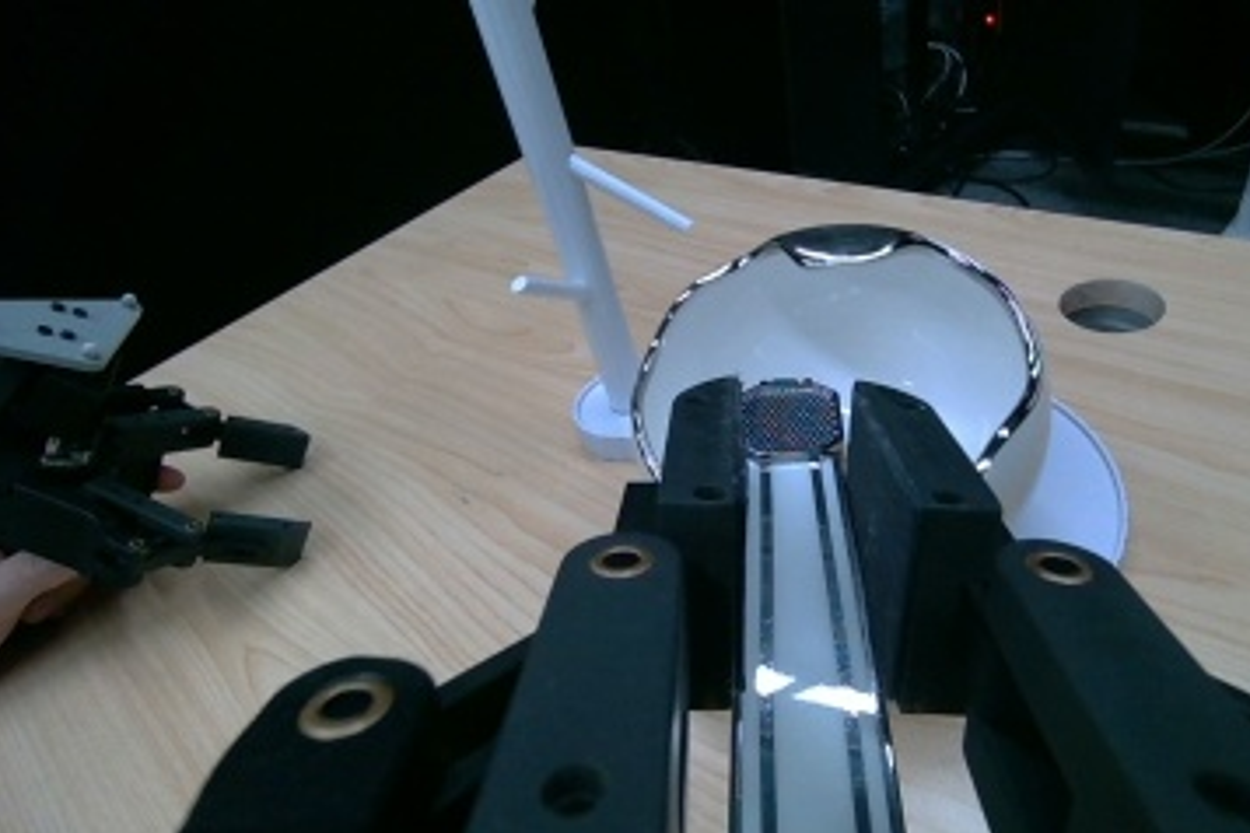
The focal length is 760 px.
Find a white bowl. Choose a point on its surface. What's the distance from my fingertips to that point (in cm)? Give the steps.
Where the fingertips would meet: pixel (794, 464), depth ~ 11.2 cm
White bowl: pixel (852, 302), depth ~ 29.6 cm
Forward = object depth - fingertip depth = 29.6 - 11.2 = 18.4 cm
Right of the fingertips ~ 3.7 cm
Down from the fingertips ~ -5.2 cm
Total distance = sqrt(forward**2 + right**2 + down**2) = sqrt(18.4**2 + 3.7**2 + (-5.2)**2) = 19.5 cm
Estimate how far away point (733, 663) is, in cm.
8.1
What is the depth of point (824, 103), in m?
1.461
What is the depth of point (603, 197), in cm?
61.6
